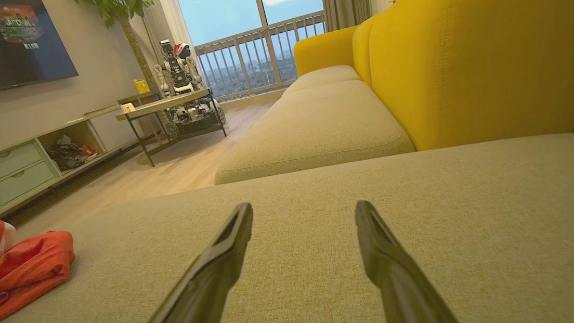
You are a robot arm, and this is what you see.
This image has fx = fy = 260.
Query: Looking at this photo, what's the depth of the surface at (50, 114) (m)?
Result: ~2.019 m.
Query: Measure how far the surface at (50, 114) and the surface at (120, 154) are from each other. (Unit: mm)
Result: ~784 mm.
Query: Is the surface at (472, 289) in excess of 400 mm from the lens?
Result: No.
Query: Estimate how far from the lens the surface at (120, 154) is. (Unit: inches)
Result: ~107.9 in.
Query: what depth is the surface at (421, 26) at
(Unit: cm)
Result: ~49.4 cm.
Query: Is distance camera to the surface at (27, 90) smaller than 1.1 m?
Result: No.
